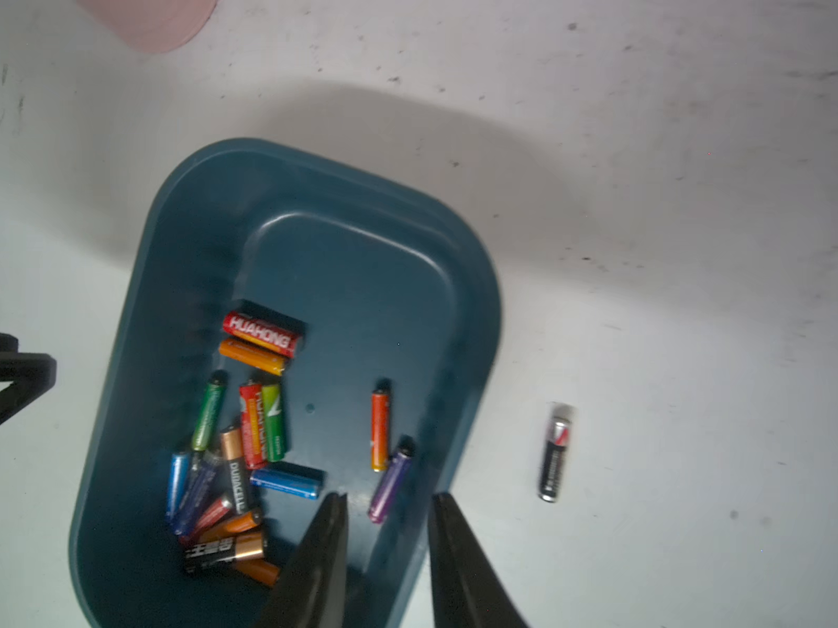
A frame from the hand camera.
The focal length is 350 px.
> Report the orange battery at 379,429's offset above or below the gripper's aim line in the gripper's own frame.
Down 5.9 cm
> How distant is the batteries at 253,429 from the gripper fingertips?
Approx. 14.1 cm
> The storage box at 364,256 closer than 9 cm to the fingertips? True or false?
False
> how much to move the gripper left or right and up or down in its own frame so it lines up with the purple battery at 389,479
Right 0.6 cm; down 8.4 cm
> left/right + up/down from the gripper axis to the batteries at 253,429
Left 7.7 cm; down 6.6 cm
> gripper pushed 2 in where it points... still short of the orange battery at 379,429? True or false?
True
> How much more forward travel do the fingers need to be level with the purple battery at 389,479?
Approx. 8.1 cm
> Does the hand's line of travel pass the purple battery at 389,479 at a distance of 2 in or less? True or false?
False
